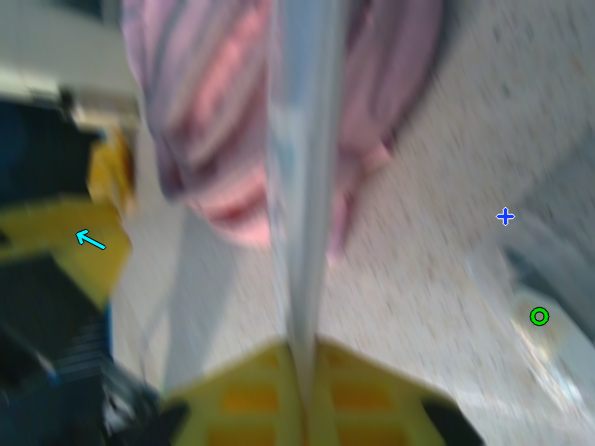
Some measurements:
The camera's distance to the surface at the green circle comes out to 17 centimetres.
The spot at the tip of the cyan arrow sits 18 centimetres from the camera.
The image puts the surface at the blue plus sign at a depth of 19 centimetres.
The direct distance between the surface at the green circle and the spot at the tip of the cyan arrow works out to 23 centimetres.
